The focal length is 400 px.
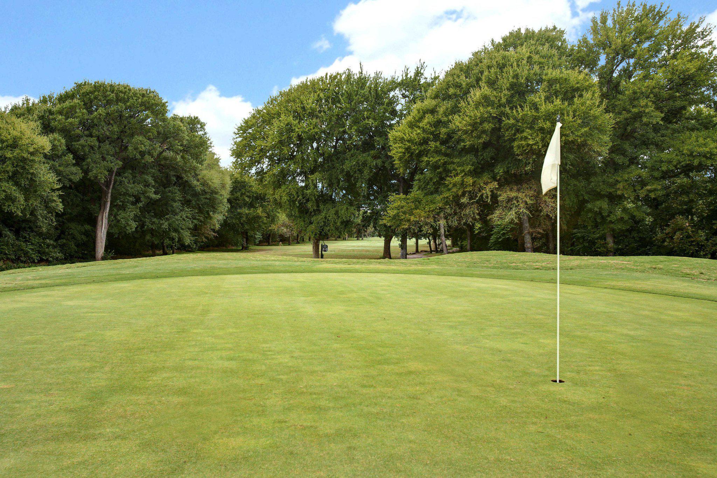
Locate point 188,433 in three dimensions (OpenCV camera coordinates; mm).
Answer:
(-1240, 1417, 2945)

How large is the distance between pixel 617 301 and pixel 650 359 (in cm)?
502

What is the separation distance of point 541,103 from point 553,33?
16213 millimetres

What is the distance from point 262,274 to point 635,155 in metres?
28.9

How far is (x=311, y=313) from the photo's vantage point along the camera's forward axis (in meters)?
7.30

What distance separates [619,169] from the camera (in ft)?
102

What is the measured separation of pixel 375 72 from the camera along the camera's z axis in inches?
1437

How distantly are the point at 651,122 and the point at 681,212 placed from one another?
7266 millimetres

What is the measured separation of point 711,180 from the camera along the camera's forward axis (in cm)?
2759

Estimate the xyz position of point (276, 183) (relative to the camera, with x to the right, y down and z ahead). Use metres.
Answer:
(-7.47, -5.05, 36.75)

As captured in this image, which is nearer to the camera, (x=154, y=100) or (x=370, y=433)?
(x=370, y=433)

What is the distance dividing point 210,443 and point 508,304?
700 centimetres

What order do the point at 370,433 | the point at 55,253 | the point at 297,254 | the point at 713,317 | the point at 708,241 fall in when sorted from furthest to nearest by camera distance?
1. the point at 297,254
2. the point at 55,253
3. the point at 708,241
4. the point at 713,317
5. the point at 370,433

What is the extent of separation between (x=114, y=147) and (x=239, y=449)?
4189 cm

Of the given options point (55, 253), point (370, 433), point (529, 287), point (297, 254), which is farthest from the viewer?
point (297, 254)

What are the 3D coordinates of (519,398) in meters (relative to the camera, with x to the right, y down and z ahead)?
(1.44, 1.43, 3.62)

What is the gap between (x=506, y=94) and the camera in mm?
27469

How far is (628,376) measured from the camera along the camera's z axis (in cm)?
424

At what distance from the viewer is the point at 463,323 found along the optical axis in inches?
260

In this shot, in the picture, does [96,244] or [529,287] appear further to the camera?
[96,244]

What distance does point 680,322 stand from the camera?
706 centimetres

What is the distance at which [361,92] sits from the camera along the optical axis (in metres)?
33.8
